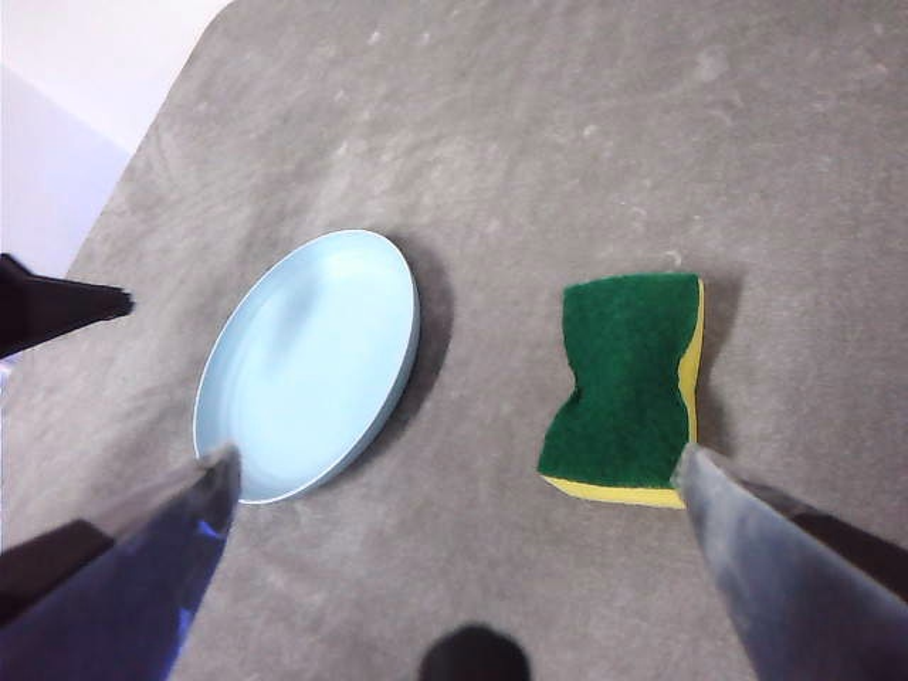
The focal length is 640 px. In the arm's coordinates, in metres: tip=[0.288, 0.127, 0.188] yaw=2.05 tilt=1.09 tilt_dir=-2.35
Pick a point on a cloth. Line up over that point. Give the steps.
Cloth: pixel (623, 385)
Going straight down, the gripper lands at: (685, 630)
Gap right in the picture ≈ 0.002 m
Gap up in the picture ≈ 0.091 m
Picture right, in the arm's axes = (cos(yaw), sin(yaw)) = (cos(2.05), sin(2.05)) = (-0.461, 0.887)
Picture up, in the arm's axes = (-sin(yaw), cos(yaw)) = (-0.887, -0.461)
Move = gap right × picture right + gap up × picture up = 0.002 × (-0.461, 0.887) + 0.091 × (-0.887, -0.461) = (-0.082, -0.040) m
Target = tip + move = (0.288, 0.127) + (-0.082, -0.040) = (0.206, 0.087) m
Length of the move = √((-0.082)² + (-0.040)²) = 0.091 m
Lined up to begin with (within 0.02 m)? 0.091 ≥ 0.02, so no
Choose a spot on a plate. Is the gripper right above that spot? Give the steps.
Plate: pixel (314, 363)
Going straight down, the gripper lands at: (685, 630)
Gap right in the picture ≈ -0.222 m
Gap up in the picture ≈ 0.197 m
Picture right, in the arm's axes = (cos(yaw), sin(yaw)) = (cos(2.05), sin(2.05)) = (-0.461, 0.887)
Picture up, in the arm's axes = (-sin(yaw), cos(yaw)) = (-0.887, -0.461)
Move = gap right × picture right + gap up × picture up = -0.222 × (-0.461, 0.887) + 0.197 × (-0.887, -0.461) = (-0.072, -0.288) m
Target = tip + move = (0.288, 0.127) + (-0.072, -0.288) = (0.216, -0.161) m
Length of the move = √((-0.072)² + (-0.288)²) = 0.297 m
Lined up (within 0.02 m)? 0.297 ≥ 0.02, so no
